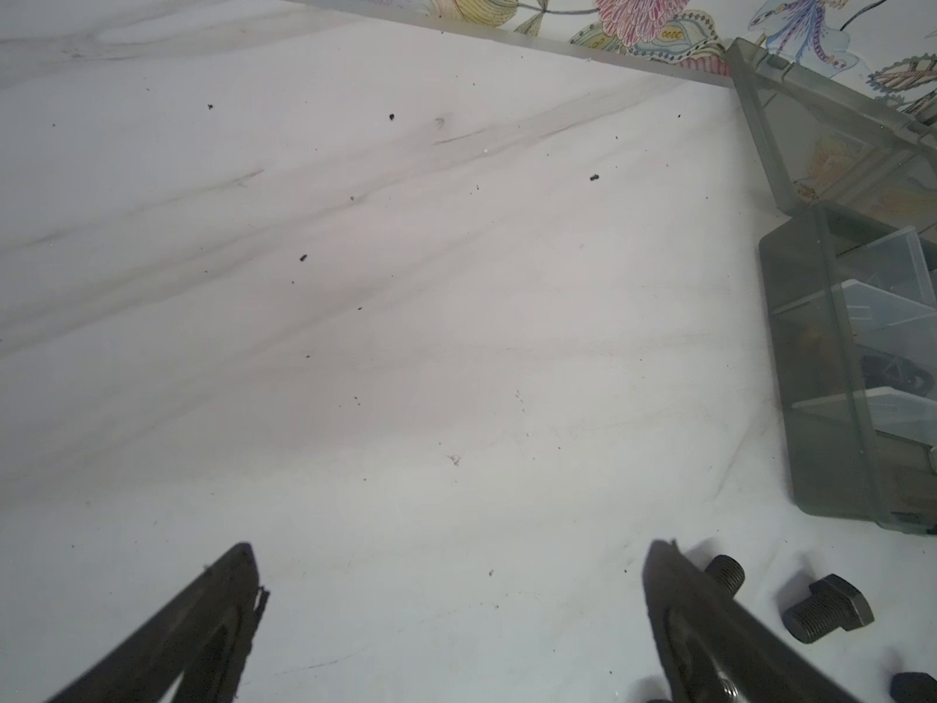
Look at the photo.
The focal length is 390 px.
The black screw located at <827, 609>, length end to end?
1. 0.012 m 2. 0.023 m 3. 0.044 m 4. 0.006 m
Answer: 3.
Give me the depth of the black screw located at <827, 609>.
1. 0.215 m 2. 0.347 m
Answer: 1.
